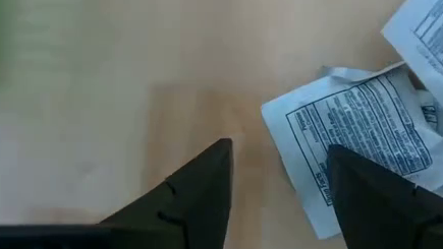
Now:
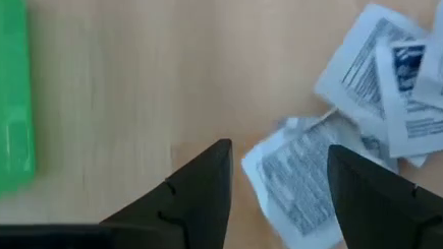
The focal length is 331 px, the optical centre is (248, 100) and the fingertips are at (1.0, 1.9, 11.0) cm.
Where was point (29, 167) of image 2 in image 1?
out of view
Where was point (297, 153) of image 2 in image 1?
[342, 108]
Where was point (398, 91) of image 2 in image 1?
out of view
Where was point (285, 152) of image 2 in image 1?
[327, 104]
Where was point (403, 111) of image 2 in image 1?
out of view
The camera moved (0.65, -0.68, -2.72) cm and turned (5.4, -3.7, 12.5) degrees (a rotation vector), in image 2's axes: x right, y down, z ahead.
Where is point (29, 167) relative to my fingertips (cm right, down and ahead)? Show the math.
Same point in image 1: out of view, so can't triangulate
Depth ≈ 14.2 cm
Right of the camera = (x - centre x) × depth / focal length = (29 - 248) × 14.2 / 331 = -9.4 cm
Down from the camera = (y - centre y) × depth / focal length = (167 - 100) × 14.2 / 331 = 2.9 cm
From the fingertips = (right, down, depth) - fingertips = (-9.4, 2.9, 14.2) - (1.0, 1.9, 11.0) = (-10.4, 1.0, 3.2) cm
Between the fingers? no
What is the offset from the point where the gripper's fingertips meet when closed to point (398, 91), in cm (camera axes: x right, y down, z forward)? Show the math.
Same point in image 1: out of view, so can't triangulate
Depth ≈ 13.1 cm
Right of the camera = (x - centre x) × depth / focal length = (398 - 248) × 13.1 / 331 = 5.9 cm
Down from the camera = (y - centre y) × depth / focal length = (91 - 100) × 13.1 / 331 = -0.4 cm
From the fingertips = (right, down, depth) - fingertips = (5.9, -0.4, 13.1) - (1.0, 1.9, 11.0) = (4.9, -2.3, 2.1) cm
Between the fingers? no
